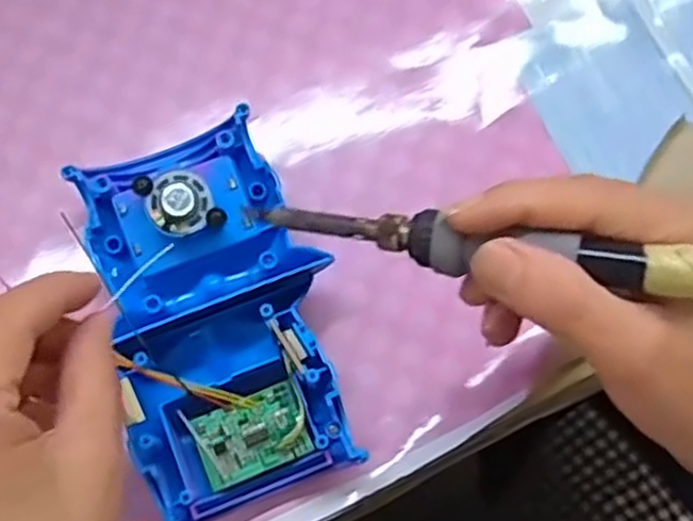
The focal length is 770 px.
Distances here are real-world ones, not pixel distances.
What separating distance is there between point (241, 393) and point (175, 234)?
0.227ft

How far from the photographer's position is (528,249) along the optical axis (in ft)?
0.764

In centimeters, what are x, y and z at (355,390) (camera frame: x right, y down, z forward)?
(0.4, 5.6, 32.8)

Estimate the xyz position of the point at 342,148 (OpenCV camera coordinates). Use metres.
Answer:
(-0.002, -0.051, 0.354)

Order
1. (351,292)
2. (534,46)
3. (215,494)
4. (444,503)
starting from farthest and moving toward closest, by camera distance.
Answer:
1. (444,503)
2. (534,46)
3. (351,292)
4. (215,494)

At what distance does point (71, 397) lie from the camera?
226 mm

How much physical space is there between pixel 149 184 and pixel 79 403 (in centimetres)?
11.1

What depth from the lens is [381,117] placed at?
1.188 feet

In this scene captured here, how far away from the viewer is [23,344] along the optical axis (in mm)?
208

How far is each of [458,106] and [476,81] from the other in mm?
16

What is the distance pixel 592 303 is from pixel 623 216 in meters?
0.029

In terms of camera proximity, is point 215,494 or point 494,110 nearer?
point 215,494

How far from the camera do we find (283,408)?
30.7cm

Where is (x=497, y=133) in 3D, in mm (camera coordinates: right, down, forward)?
(71, -59, 363)

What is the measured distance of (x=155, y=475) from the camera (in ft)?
0.927

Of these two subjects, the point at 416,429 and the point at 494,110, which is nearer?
the point at 416,429

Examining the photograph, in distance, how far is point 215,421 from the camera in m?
0.303

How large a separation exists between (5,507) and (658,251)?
192 millimetres

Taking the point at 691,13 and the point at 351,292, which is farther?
the point at 691,13

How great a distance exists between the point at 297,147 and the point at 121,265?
0.096 metres

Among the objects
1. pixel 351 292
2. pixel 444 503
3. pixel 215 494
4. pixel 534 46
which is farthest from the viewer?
pixel 444 503

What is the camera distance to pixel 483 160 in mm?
359

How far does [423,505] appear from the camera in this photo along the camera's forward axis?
585mm
